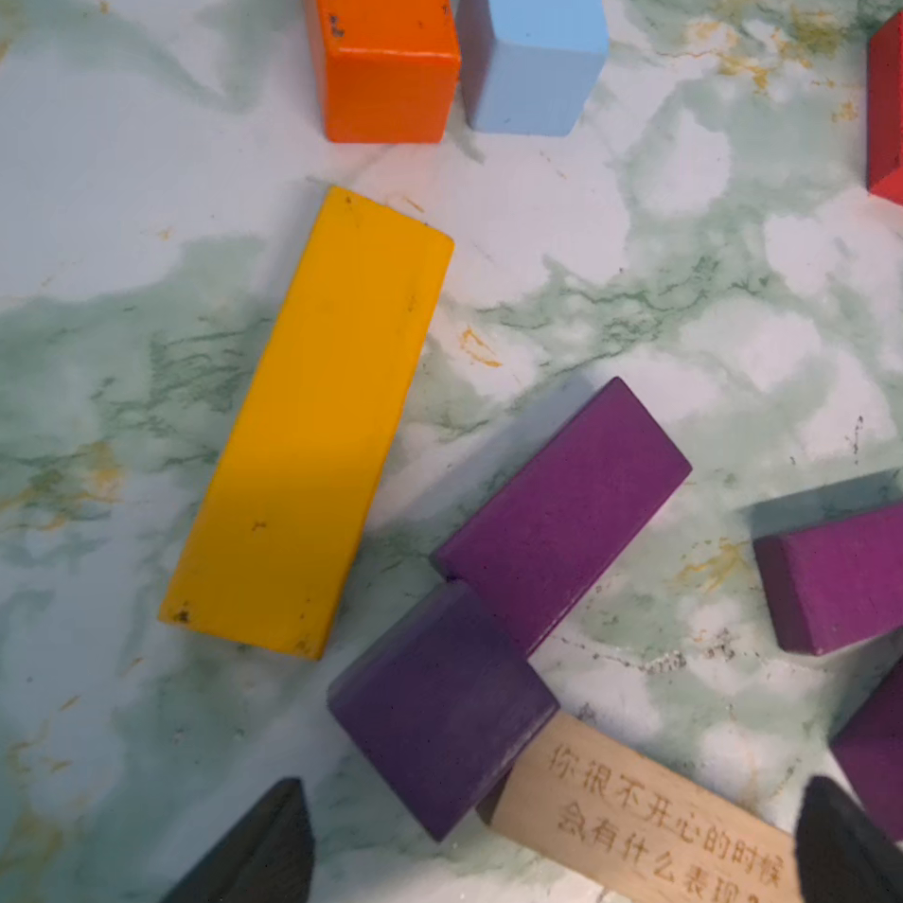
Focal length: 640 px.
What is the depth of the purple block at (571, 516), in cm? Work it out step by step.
True size: about 2.9 cm
Endpoints: (523, 468), (614, 559)
Size in pixels = sqrt((614 - 523)^2 + (559 - 468)^2) = 129 px
Depth = focal length * true size / size in pixels = 640 * 2.9 / 129 = 14.4 cm
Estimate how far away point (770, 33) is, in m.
0.22
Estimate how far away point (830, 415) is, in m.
0.19
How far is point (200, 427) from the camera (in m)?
0.14
